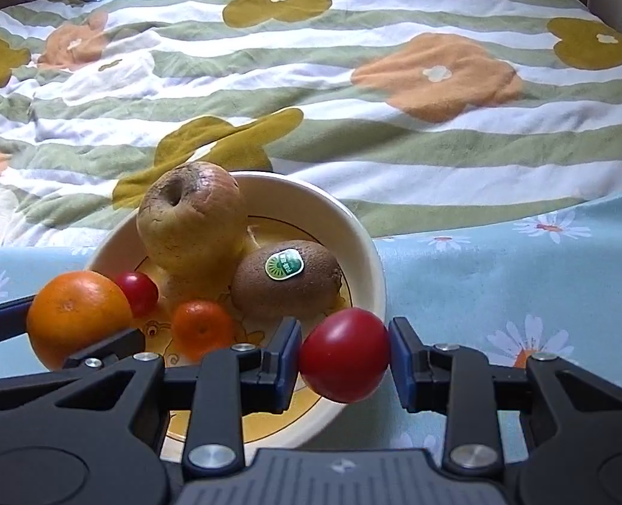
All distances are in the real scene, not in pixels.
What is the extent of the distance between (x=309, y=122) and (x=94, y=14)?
0.901m

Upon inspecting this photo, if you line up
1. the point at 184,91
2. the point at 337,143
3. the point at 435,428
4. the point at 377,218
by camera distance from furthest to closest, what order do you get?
the point at 184,91
the point at 337,143
the point at 377,218
the point at 435,428

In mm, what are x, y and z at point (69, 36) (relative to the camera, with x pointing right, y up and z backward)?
(-695, 589, -1013)

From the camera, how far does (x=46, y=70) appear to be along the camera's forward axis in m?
0.943

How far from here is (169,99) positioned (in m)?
0.774

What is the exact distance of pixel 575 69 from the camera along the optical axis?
0.654 meters

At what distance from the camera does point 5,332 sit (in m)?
0.183

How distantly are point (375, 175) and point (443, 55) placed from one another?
1.051 ft

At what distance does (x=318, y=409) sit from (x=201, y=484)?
0.165m

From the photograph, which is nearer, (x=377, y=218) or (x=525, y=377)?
(x=525, y=377)

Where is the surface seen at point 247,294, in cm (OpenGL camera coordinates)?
(-3.6, -2.4, -25.0)

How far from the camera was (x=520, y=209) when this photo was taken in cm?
50.3

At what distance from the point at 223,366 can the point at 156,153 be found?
66.7 centimetres

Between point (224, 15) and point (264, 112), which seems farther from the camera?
point (224, 15)

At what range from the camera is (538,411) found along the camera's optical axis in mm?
77

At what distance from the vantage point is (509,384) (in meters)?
0.087

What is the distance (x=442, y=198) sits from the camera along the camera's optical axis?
541 millimetres

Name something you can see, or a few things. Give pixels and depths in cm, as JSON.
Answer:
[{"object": "orange", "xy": [77, 318], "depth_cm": 18.5}, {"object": "flowered striped quilt", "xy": [336, 82], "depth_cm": 71.7}, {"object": "small red cherry tomato", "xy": [137, 289], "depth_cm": 26.8}, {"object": "light blue daisy cloth", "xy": [575, 273], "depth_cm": 25.9}]
